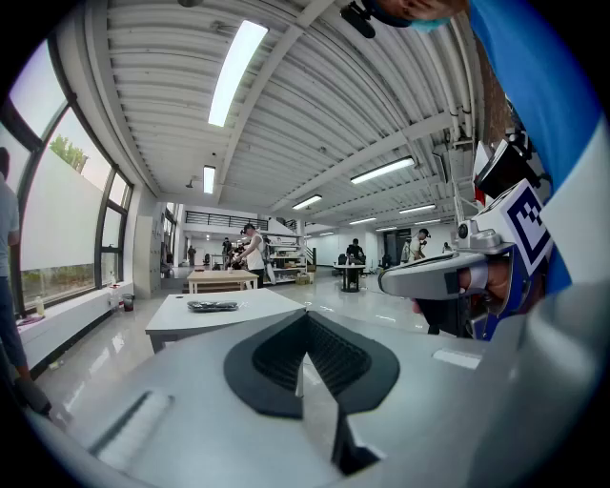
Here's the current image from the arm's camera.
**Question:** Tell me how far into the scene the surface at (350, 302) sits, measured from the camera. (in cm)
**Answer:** 313.7

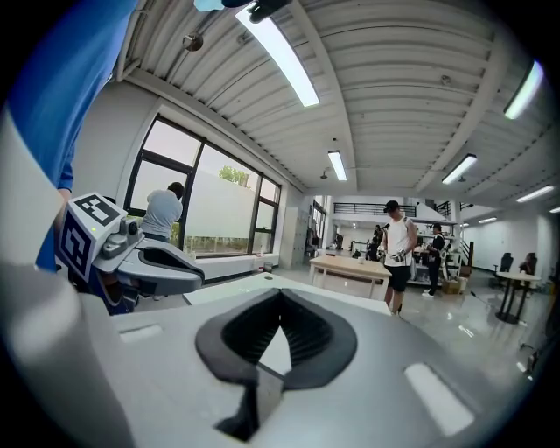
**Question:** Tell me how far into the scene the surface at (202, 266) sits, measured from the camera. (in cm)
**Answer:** 204.3

